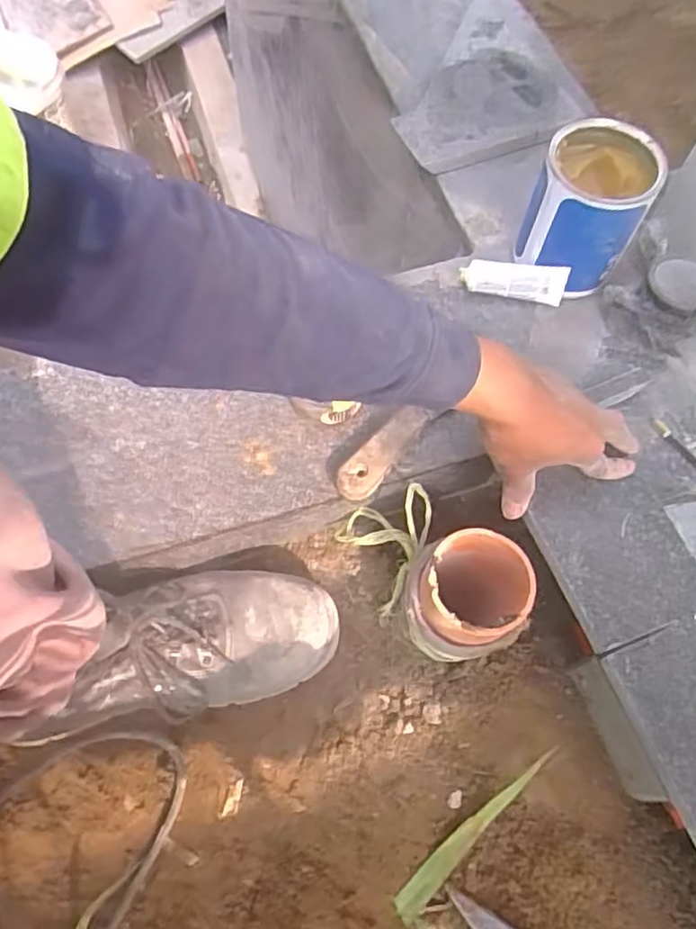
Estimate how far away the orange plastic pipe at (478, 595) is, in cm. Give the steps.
Edges: (470, 527), (470, 660)
Physical size ≈ 11.0 cm
Size in pixels = 660 - 527 = 133 px
Focal length ≈ 650 px
Depth = focal length × physical size / size in pixels = 650 × 11.0 / 133 = 53.8 cm
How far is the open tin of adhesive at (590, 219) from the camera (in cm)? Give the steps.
Edges: (656, 141), (564, 296)
Physical size ≈ 16.9 cm
Size in pixels = √((656 - 564)² + (296 - 141)²) = 180 px
Depth = focal length × physical size / size in pixels = 650 × 16.9 / 180 = 61.0 cm
